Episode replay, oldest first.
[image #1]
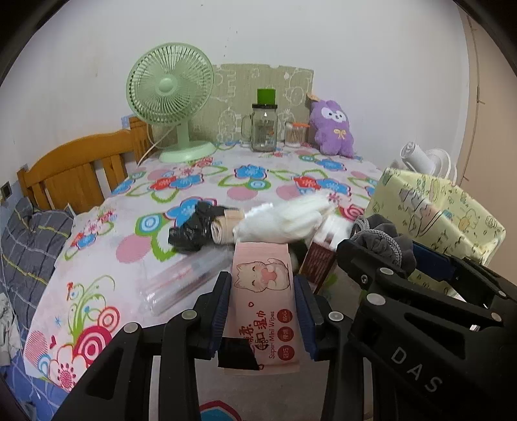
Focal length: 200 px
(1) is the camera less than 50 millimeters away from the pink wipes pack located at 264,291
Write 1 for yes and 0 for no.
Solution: 0
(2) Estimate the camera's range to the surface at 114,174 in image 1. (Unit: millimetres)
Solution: 597 millimeters
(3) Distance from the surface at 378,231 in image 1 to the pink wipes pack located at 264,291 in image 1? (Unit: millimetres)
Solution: 81 millimeters
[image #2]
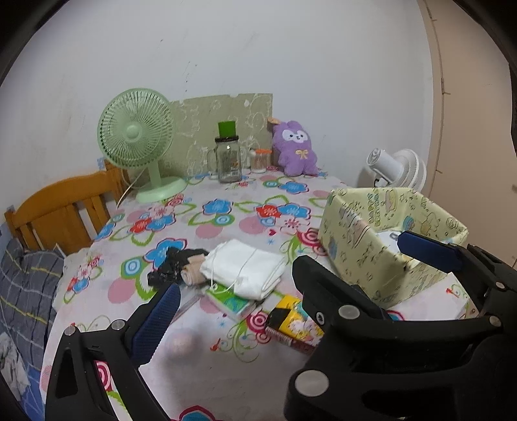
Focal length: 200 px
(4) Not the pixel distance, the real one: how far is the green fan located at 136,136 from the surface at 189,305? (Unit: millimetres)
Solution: 402 millimeters
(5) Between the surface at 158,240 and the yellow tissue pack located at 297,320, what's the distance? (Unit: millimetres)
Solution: 298 millimeters
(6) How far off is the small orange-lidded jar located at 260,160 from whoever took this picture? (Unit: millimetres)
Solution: 641 millimeters
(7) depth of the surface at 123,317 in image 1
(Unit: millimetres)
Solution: 145 millimeters
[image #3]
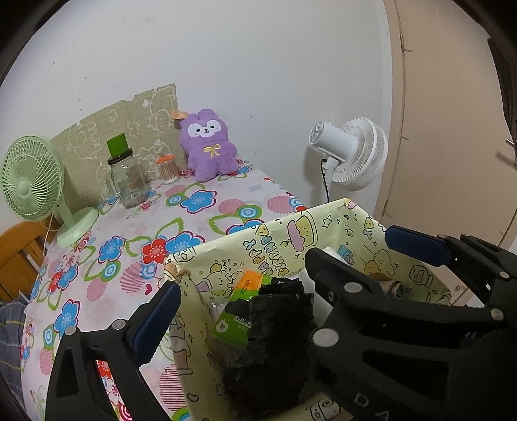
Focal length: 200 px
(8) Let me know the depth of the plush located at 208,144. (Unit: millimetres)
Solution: 467 millimeters
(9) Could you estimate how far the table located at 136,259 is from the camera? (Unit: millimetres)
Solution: 293 millimeters
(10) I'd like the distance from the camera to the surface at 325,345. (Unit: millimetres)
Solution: 47 millimeters
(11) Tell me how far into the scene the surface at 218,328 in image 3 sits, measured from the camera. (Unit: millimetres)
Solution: 145 millimeters
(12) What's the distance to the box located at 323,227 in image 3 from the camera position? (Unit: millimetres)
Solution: 201 millimeters
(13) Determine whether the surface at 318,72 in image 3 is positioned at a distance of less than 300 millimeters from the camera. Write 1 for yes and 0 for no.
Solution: 0
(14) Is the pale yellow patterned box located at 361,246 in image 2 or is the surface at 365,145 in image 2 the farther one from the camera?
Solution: the surface at 365,145 in image 2
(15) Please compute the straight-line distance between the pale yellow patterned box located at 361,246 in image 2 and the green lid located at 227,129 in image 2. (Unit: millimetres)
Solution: 486 millimeters
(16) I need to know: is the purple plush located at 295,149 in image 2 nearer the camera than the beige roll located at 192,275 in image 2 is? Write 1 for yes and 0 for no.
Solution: 0
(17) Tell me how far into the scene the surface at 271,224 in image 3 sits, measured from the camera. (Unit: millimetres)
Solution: 177 millimeters
